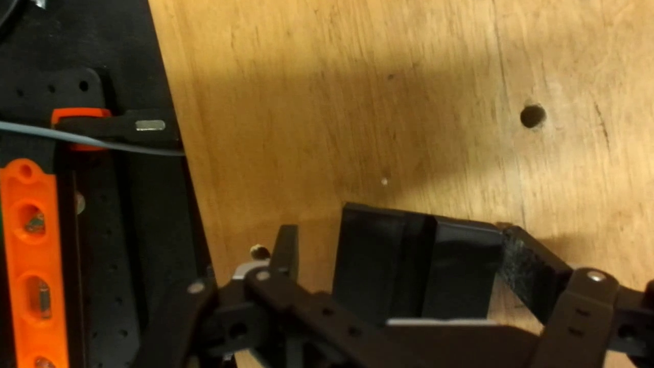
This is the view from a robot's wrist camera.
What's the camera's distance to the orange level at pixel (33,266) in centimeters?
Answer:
25.0 cm
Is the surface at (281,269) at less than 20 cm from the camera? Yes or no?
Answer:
Yes
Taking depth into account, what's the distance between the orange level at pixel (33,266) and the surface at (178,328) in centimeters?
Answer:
22.7 cm
